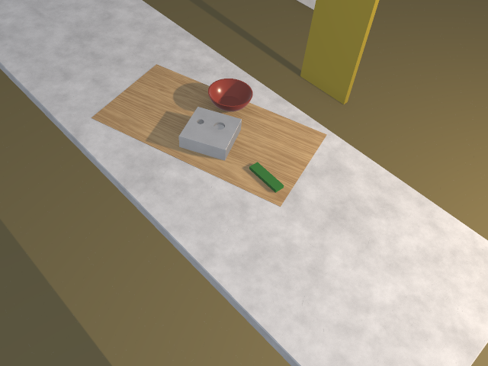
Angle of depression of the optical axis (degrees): 48
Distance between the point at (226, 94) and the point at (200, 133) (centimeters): 20.0
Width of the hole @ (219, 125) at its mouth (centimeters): 2.7
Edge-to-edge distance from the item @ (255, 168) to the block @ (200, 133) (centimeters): 6.1
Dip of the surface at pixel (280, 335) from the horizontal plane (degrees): 0
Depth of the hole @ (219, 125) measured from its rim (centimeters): 0.7
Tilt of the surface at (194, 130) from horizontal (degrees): 0
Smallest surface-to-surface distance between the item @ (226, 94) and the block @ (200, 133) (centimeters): 2.4
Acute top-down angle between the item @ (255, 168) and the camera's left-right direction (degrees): 49
